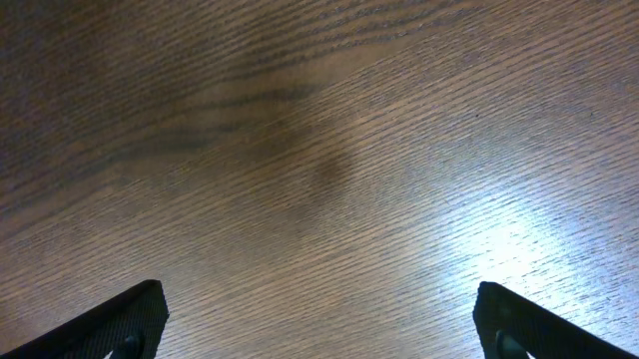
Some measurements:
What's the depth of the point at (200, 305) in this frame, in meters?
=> 0.164 meters, roughly.
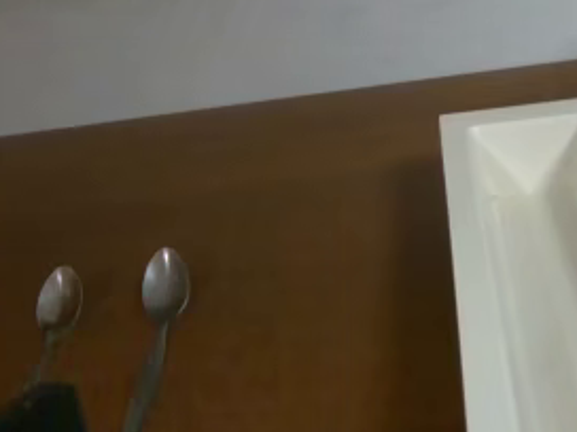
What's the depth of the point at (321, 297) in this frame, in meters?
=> 0.395 meters, roughly.
